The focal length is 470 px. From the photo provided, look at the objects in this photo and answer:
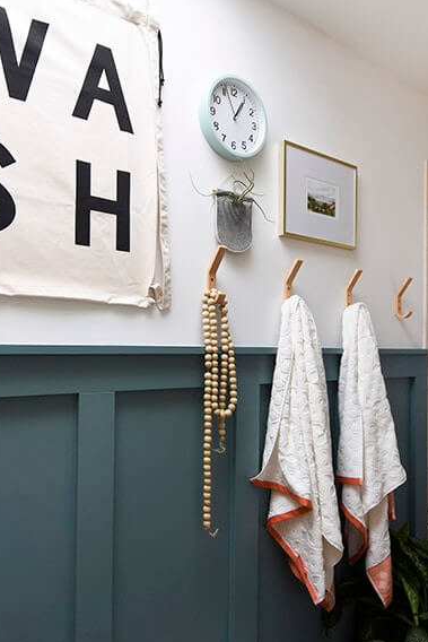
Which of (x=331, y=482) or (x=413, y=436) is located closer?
(x=331, y=482)

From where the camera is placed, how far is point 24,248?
3.03 ft

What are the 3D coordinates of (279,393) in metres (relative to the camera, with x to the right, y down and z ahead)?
(0.16, 0.19, 1.23)

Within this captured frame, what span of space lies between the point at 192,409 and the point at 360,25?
4.14 ft

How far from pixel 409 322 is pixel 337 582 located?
94 cm

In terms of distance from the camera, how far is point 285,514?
1203mm

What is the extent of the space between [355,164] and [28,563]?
1.47m

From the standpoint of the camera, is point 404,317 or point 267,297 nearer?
point 267,297

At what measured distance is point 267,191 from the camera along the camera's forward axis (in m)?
1.35

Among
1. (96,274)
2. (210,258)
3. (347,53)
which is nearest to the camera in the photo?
(96,274)

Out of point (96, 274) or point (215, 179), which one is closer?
point (96, 274)

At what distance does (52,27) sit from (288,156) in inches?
27.0

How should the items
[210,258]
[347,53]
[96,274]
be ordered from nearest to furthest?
[96,274]
[210,258]
[347,53]

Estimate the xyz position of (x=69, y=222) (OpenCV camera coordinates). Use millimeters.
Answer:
(-306, -205, 984)

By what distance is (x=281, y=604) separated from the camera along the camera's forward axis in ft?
4.26

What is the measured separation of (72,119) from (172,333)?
51cm

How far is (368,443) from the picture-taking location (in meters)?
1.34

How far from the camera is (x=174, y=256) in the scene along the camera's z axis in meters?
1.15

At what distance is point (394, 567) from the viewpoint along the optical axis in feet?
4.56

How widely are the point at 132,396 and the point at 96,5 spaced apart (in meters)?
0.86

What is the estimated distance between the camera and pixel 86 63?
1.02 meters

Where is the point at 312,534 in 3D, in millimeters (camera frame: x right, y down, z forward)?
(248, 547, 1212)

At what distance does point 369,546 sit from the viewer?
132 cm
